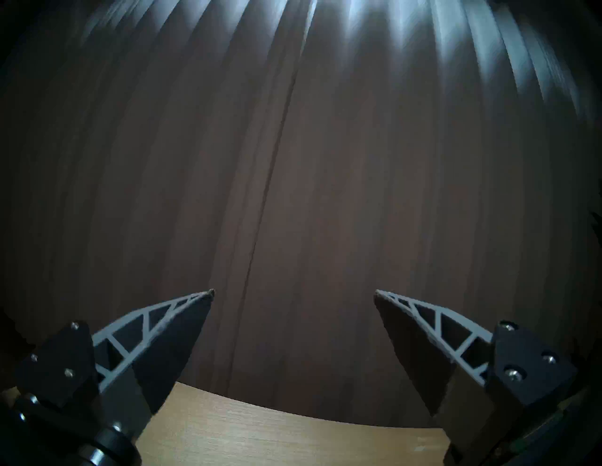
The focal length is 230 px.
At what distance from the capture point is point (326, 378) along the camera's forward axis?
2.548 ft

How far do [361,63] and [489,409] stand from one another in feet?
3.70

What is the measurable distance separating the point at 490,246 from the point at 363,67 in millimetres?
864

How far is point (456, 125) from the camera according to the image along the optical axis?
82.3 cm

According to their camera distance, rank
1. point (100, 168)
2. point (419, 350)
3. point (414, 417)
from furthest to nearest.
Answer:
point (100, 168)
point (414, 417)
point (419, 350)

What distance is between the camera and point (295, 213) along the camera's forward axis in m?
0.81

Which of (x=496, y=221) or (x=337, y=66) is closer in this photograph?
(x=496, y=221)

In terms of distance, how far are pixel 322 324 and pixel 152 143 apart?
950 millimetres

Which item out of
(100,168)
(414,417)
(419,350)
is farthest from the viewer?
(100,168)

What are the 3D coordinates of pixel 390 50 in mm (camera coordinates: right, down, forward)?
(403, -791, 875)

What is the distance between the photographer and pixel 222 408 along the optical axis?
0.874 feet

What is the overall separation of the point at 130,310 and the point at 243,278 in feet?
1.56

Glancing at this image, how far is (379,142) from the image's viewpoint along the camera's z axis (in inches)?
32.57

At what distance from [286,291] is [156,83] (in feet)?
3.38

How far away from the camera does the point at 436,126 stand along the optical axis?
826mm

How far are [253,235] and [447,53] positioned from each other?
117.7cm

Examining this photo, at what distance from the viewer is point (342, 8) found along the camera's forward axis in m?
0.89

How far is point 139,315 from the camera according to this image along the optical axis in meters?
0.07

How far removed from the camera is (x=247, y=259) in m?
0.80

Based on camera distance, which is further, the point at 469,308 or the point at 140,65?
the point at 140,65

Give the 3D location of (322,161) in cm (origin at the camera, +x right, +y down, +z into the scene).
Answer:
(9.0, -25.9, 82.7)

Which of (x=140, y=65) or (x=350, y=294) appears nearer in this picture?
(x=350, y=294)

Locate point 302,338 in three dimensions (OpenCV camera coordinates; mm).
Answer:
(16, 378, 787)
